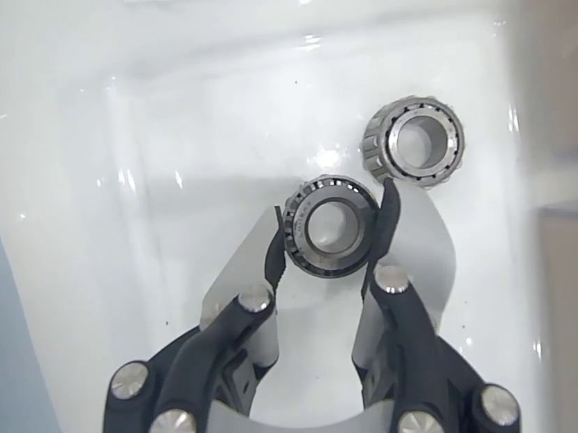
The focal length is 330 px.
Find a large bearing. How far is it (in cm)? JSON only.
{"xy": [414, 138], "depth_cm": 13.9}
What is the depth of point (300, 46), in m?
0.14
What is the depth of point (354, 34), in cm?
13.8
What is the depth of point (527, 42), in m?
0.12
